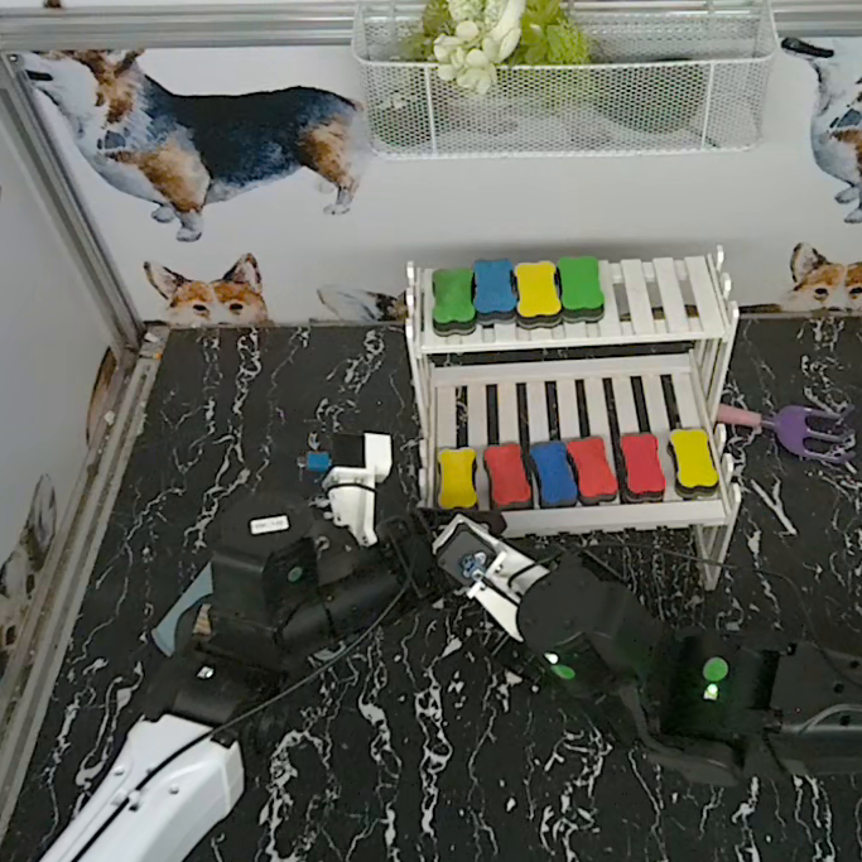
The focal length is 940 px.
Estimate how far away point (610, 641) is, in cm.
53.6
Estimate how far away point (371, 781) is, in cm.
86.5
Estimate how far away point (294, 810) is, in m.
0.854
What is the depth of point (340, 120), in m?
1.050
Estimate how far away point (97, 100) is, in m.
1.021
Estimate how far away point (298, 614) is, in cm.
64.0
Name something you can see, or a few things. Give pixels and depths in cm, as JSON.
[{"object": "white wooden shelf", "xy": [661, 337], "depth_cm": 84.9}, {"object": "white wire basket", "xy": [654, 56], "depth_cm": 95.5}, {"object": "artificial fern white flowers", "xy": [489, 17], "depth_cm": 80.3}, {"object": "purple pink toy rake", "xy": [798, 424], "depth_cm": 113.1}]
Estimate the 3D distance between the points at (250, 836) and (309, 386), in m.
0.531
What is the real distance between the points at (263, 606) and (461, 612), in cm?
41.6
